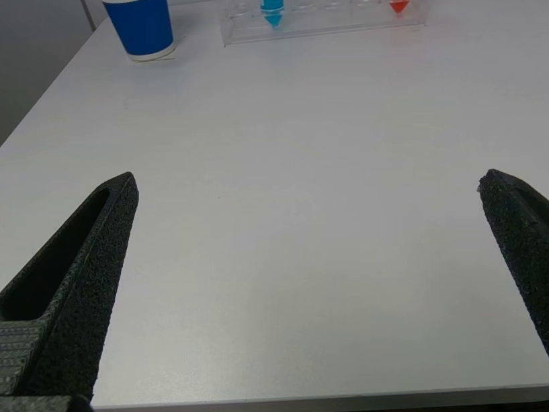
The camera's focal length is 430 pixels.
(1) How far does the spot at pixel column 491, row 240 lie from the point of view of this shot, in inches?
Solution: 10.1
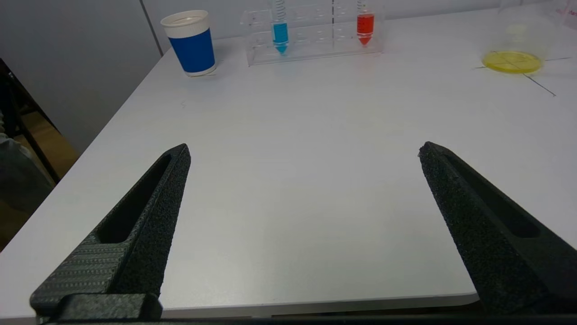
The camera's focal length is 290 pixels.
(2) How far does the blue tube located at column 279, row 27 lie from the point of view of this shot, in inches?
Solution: 19.6
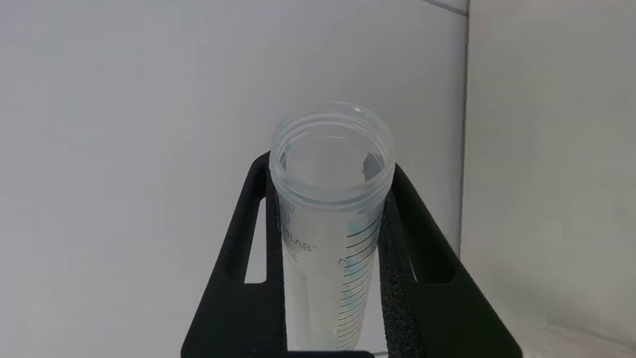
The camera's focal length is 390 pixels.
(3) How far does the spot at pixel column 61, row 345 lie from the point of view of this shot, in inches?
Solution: 10.6
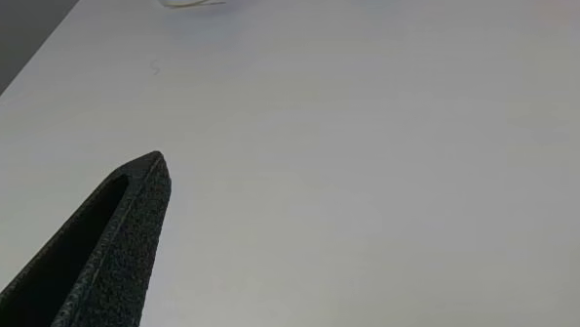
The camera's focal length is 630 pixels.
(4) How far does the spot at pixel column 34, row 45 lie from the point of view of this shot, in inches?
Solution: 35.0
